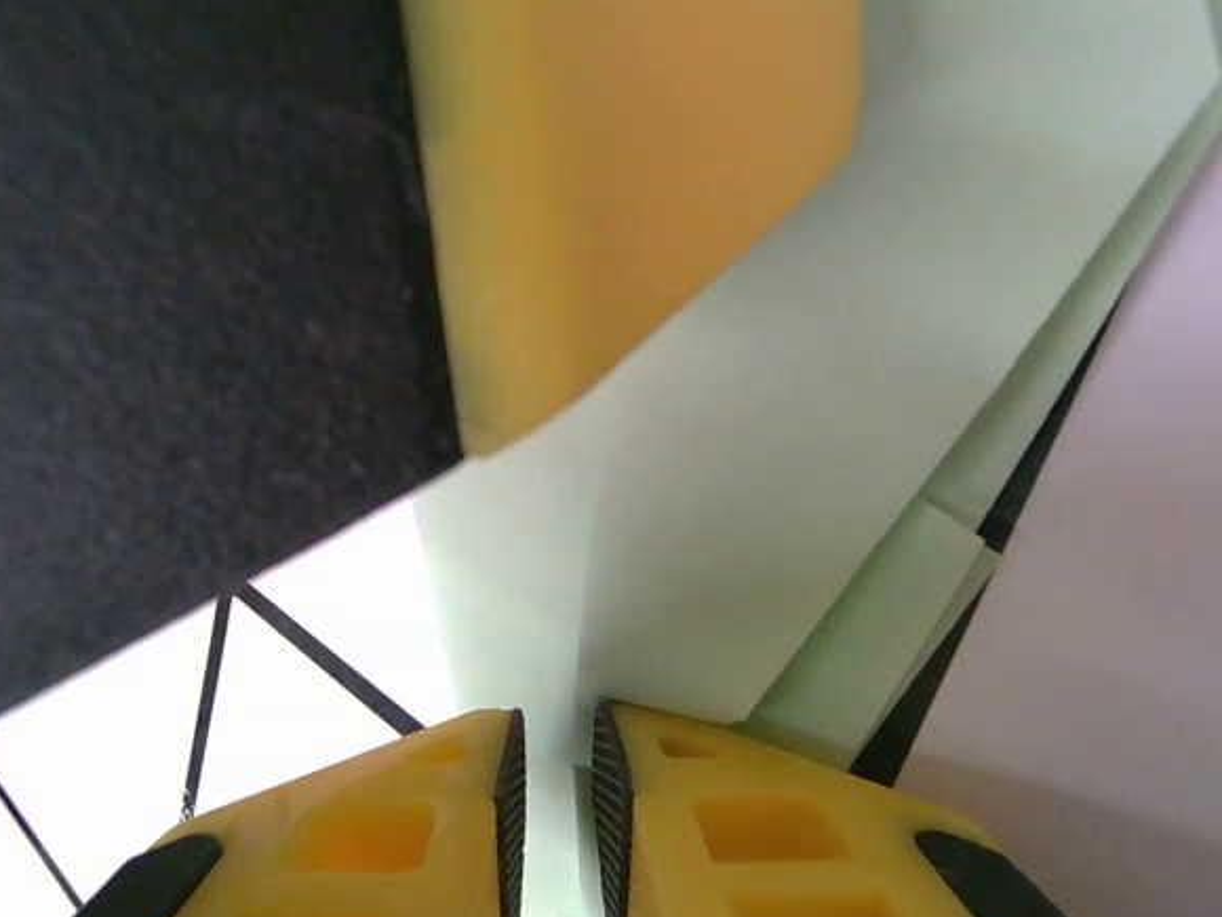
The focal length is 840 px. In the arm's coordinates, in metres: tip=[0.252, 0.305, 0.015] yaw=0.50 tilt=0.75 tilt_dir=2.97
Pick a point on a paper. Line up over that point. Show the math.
Paper: pixel (826, 703)
Where the gripper would land: (585, 739)
Error right in the picture ≈ 0.028 m
Error up in the picture ≈ 0.010 m
Picture right, in the arm's axes = (cos(yaw), sin(yaw)) = (cos(0.50), sin(0.50)) = (0.878, 0.479)
Picture up, in the arm's axes = (-sin(yaw), cos(yaw)) = (-0.479, 0.878)
Move = error right × picture right + error up × picture up = 0.028 × (0.878, 0.479) + 0.010 × (-0.479, 0.878) = (0.020, 0.022) m
Goal = tip + move = (0.252, 0.305) + (0.020, 0.022) = (0.272, 0.327) m
Length of the move = √(0.020² + 0.022²) = 0.030 m
Lined up to begin with (within 0.02 m)? 0.030 ≥ 0.02, so no
